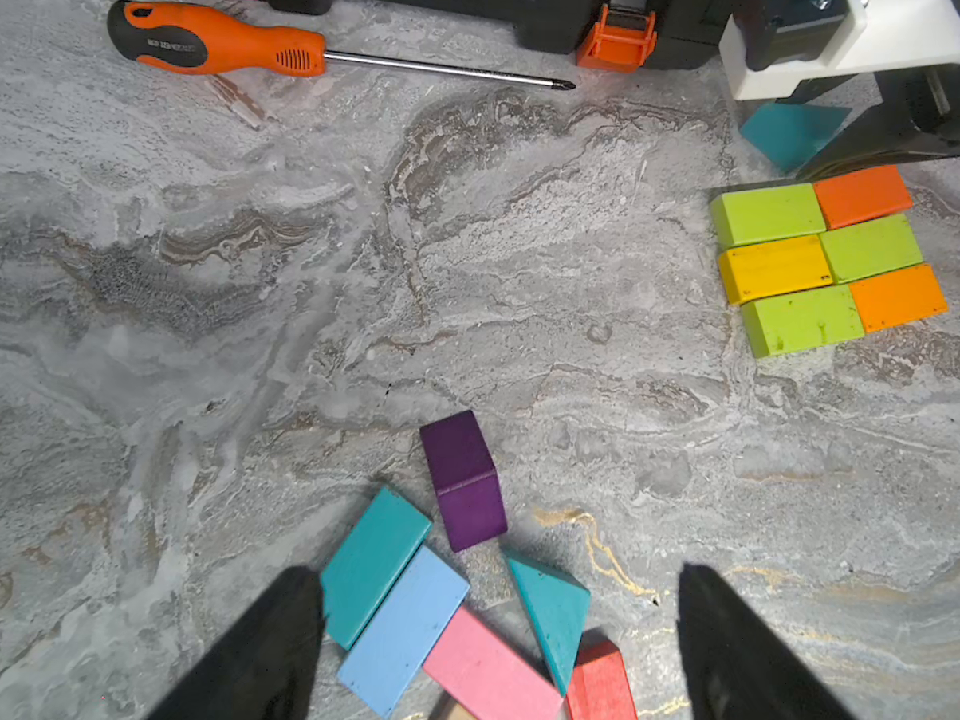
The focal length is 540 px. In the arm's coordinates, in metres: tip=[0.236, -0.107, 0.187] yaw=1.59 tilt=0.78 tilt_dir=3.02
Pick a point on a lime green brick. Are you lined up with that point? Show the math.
Lime green brick: pixel (808, 319)
Where the gripper would land if lowered straight down: (456, 520)
Gap right in the picture ≈ 0.194 m
Gap up in the picture ≈ 0.095 m
Picture right, in the arm's axes = (cos(yaw), sin(yaw)) = (cos(1.59), sin(1.59)) = (-0.019, 1.000)
Picture up, in the arm's axes = (-sin(yaw), cos(yaw)) = (-1.000, -0.019)
Move = gap right × picture right + gap up × picture up = 0.194 × (-0.019, 1.000) + 0.095 × (-1.000, -0.019) = (-0.099, 0.192) m
Goal = tip + move = (0.236, -0.107) + (-0.099, 0.192) = (0.137, 0.085) m
Distance to move = √((-0.099)² + 0.192²) = 0.216 m
Lined up (within 0.02 m)? 0.216 ≥ 0.02, so no
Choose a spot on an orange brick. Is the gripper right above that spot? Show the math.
Orange brick: pixel (899, 296)
Where the gripper would land if lowered straight down: (456, 520)
Gap right in the picture ≈ 0.253 m
Gap up in the picture ≈ 0.109 m
Picture right, in the arm's axes = (cos(yaw), sin(yaw)) = (cos(1.59), sin(1.59)) = (-0.019, 1.000)
Picture up, in the arm's axes = (-sin(yaw), cos(yaw)) = (-1.000, -0.019)
Move = gap right × picture right + gap up × picture up = 0.253 × (-0.019, 1.000) + 0.109 × (-1.000, -0.019) = (-0.114, 0.251) m
Goal = tip + move = (0.236, -0.107) + (-0.114, 0.251) = (0.122, 0.144) m
Distance to move = √((-0.114)² + 0.251²) = 0.276 m
Lined up (within 0.02 m)? 0.276 ≥ 0.02, so no
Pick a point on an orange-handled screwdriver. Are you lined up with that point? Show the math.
Orange-handled screwdriver: pixel (181, 37)
Where the gripper would land if lowered straight down: (456, 520)
Gap right in the picture ≈ -0.152 m
Gap up in the picture ≈ 0.228 m
Picture right, in the arm's axes = (cos(yaw), sin(yaw)) = (cos(1.59), sin(1.59)) = (-0.019, 1.000)
Picture up, in the arm's axes = (-sin(yaw), cos(yaw)) = (-1.000, -0.019)
Move = gap right × picture right + gap up × picture up = -0.152 × (-0.019, 1.000) + 0.228 × (-1.000, -0.019) = (-0.225, -0.156) m
Goal = tip + move = (0.236, -0.107) + (-0.225, -0.156) = (0.011, -0.263) m
Distance to move = √((-0.225)² + (-0.156)²) = 0.274 m
Lined up (within 0.02 m)? 0.274 ≥ 0.02, so no
